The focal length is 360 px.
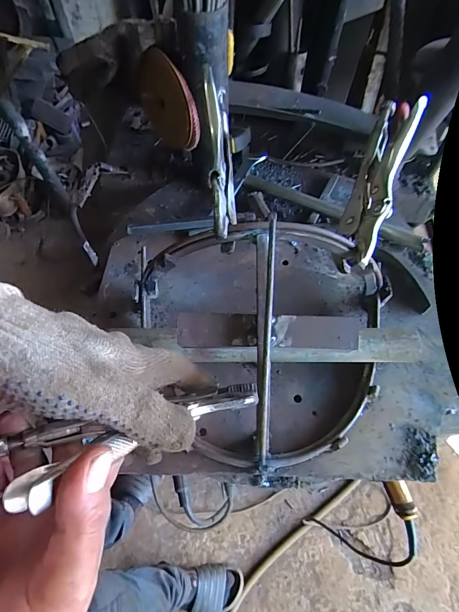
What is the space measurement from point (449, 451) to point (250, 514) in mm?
662

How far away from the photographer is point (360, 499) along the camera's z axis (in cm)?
107.2

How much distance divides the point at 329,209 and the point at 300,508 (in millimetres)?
942

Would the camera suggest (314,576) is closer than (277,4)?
No

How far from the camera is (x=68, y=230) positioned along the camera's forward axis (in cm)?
159.0

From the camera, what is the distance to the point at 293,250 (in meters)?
0.444

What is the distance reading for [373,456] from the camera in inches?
13.01

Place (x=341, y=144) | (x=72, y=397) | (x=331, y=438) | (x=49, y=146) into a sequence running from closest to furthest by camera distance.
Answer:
(x=72, y=397), (x=331, y=438), (x=341, y=144), (x=49, y=146)

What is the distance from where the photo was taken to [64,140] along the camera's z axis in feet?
5.191

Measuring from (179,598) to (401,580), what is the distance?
1.993ft

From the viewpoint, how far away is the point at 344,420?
336 millimetres

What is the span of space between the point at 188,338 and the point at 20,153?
1496 millimetres

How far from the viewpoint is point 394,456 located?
330 mm

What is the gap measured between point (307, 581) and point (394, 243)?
99.1cm

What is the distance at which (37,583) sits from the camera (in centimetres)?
14.5

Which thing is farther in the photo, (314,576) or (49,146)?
(49,146)

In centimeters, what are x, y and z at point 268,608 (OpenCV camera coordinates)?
(10.4, 80.0, 94.8)

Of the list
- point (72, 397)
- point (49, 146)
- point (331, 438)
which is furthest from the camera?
point (49, 146)

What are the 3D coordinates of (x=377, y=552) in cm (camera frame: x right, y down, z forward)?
(41.3, 68.5, 99.8)

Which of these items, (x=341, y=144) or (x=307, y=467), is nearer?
(x=307, y=467)

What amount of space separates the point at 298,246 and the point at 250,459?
256mm

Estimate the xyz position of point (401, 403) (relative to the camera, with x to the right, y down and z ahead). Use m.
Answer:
(0.170, 0.096, 0.354)

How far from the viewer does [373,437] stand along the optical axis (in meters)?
0.339
